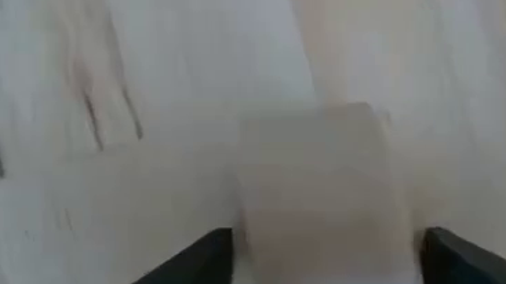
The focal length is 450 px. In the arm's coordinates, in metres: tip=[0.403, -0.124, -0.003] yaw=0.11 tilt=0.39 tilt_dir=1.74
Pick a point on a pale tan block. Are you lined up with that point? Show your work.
Pale tan block: at (321, 241)
Where the gripper would land: (331, 248)
Error right in the image ≈ -0.003 m
Error up in the image ≈ 0.003 m
Image right, in the arm's axes = (cos(yaw), sin(yaw)) = (cos(0.11), sin(0.11)) = (0.994, 0.110)
Image up, in the arm's axes = (-sin(yaw), cos(yaw)) = (-0.110, 0.994)
Move = error right * image right + error up * image up = -0.003 * (0.994, 0.110) + 0.003 * (-0.110, 0.994) = (-0.003, 0.003) m
Target = tip + move = (0.403, -0.124) + (-0.003, 0.003) = (0.400, -0.121) m
Distance to move = sqrt((-0.003)^2 + 0.003^2) = 0.004 m
Lined up (within 0.02 m)? 0.004 < 0.02, so yes
